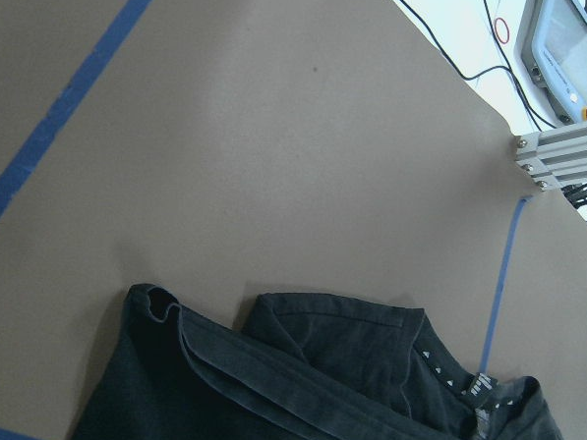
As far as I can tell, pixel <1, 138> is 0.216 meters from the camera.
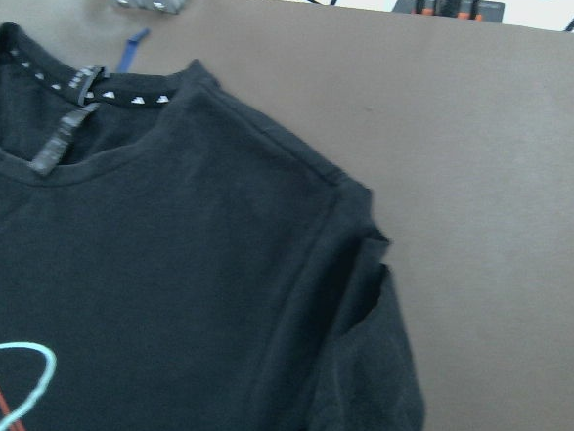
As far as I can tell, pixel <110, 240> is 0.276 meters from the camera.
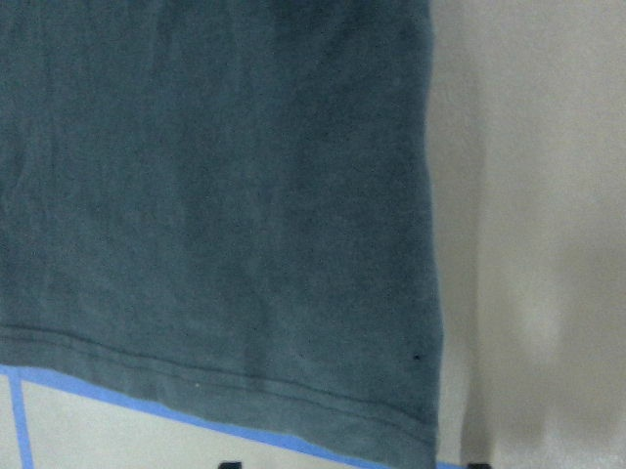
As far as I can tell, pixel <561, 19> is 0.119 meters from the camera.
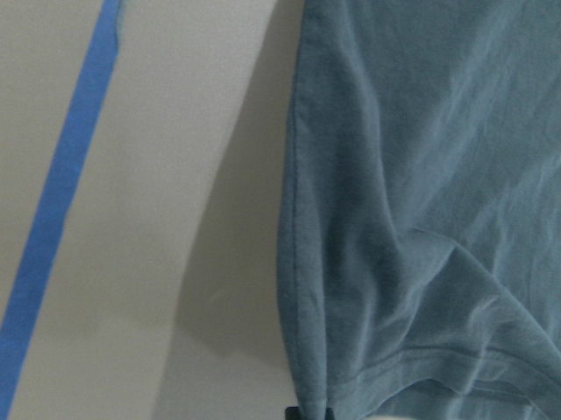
As far as I can tell, pixel <82, 18> is 0.141 meters from the camera.
